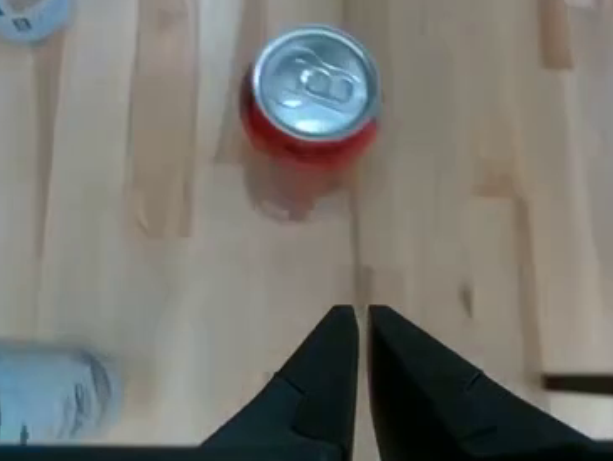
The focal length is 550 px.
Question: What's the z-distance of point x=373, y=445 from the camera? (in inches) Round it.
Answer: 13 in or so.

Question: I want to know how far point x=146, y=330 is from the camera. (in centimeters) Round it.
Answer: 32 cm, roughly.

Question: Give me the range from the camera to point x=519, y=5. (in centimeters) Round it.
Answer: I'd say 39 cm.

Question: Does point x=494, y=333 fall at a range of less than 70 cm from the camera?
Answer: Yes.

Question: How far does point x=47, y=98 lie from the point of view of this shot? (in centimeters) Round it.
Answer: Looks like 35 cm.

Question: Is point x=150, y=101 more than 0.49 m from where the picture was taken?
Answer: No.

